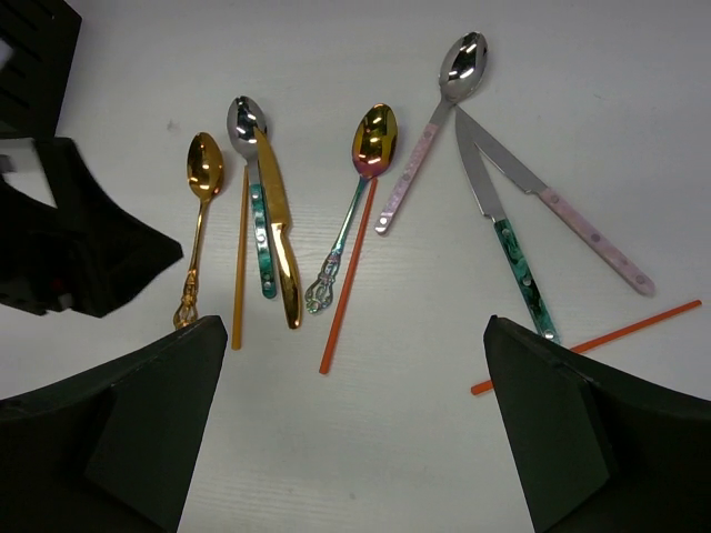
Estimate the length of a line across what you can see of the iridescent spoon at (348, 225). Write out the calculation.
Physical size ≈ 19.4 cm
Edges: (322, 309), (386, 105)
Size in pixels = √((386 − 322)² + (309 − 105)²) = 214 px
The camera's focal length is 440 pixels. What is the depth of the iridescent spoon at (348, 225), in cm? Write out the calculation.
Depth = focal length × physical size ÷ size in pixels = 440 × 19.4 ÷ 214 = 39.9 cm
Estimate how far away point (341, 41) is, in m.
0.466
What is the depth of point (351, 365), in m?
0.381
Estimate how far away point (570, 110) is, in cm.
39.2
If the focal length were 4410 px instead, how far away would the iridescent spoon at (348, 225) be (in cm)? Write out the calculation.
Depth = focal length × physical size ÷ size in pixels = 4410 × 19.4 ÷ 214 = 399.8 cm
